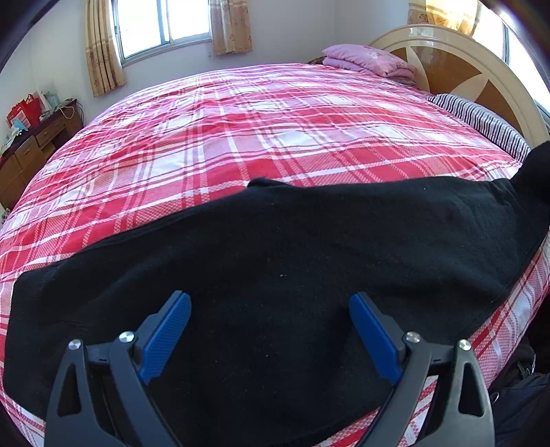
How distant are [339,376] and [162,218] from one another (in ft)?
0.504

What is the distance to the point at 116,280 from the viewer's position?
110mm

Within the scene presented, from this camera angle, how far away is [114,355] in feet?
0.166

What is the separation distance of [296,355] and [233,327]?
0.116 ft

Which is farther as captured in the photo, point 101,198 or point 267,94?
point 267,94

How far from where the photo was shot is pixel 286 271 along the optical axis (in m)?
0.119

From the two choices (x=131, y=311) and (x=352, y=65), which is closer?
(x=131, y=311)

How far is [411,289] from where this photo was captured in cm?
10.9

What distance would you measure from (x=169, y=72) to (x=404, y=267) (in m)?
2.316

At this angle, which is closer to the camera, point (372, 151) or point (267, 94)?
point (372, 151)

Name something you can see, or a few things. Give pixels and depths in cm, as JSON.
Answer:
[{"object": "black pants", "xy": [275, 275], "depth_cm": 11.7}, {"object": "plaid bed", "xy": [241, 138], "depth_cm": 24.7}]

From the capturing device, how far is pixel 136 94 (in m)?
0.801

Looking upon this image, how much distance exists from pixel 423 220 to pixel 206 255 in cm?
16.7

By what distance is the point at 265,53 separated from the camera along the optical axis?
59.72 inches

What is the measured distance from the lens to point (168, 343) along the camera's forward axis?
77 millimetres

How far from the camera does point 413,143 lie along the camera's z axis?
251mm

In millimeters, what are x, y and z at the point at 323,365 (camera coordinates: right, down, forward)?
(28, 66, 88)

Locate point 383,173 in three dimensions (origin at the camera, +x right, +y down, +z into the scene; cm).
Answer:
(12.5, -6.6, 19.6)
